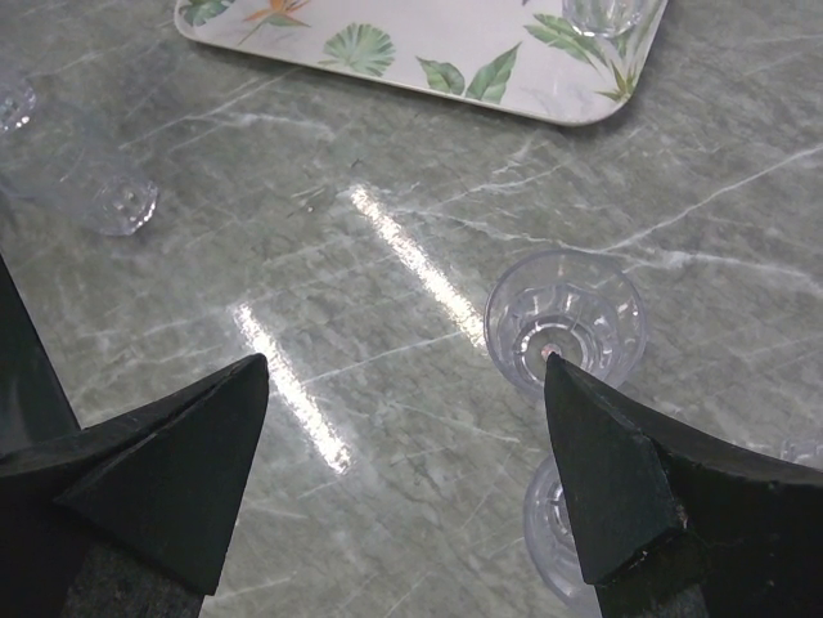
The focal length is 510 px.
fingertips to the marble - 28 cm
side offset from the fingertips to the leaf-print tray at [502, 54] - right by 7 cm
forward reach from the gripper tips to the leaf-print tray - 35 cm
